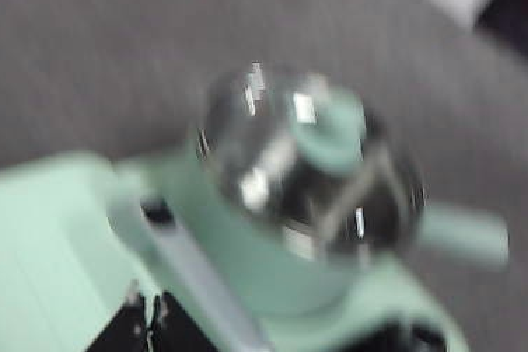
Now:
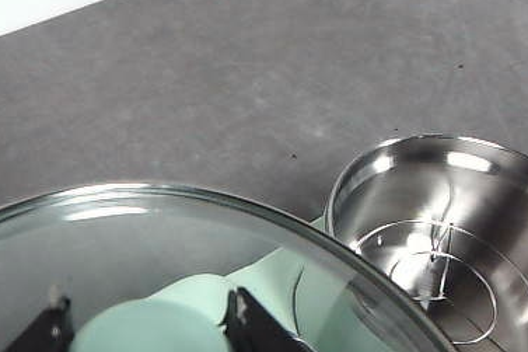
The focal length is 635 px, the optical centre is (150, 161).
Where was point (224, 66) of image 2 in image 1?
[136, 40]
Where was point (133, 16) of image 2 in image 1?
out of view
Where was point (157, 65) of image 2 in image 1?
[77, 25]
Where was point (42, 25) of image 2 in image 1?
out of view
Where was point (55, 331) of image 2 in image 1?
on the gripper
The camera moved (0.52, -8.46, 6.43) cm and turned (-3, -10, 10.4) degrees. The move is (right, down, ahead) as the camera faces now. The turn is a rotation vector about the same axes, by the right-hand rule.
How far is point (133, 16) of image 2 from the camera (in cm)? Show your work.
Same point in image 1: out of view, so can't triangulate
Estimated depth ≈ 68.5 cm
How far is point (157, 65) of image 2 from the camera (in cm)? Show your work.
Same point in image 1: (77, 25)
Lens distortion: small
With the camera's turn undone = (77, 25) rotated by (3, 10, -10.4) degrees = (161, -3)
Disparity in y = -3 - 65 = -68 px
Pixels from centre = -3 - 161 = -164 px
Depth = (focal length × move down - pixels from centre × move ahead) / disparity = (635 × (-8.46) - (-164) × 6.43) / (-68) = (-5372.1 - (-1054.52)) / (-68) = -4317.58 / (-68) = 63.5 cm
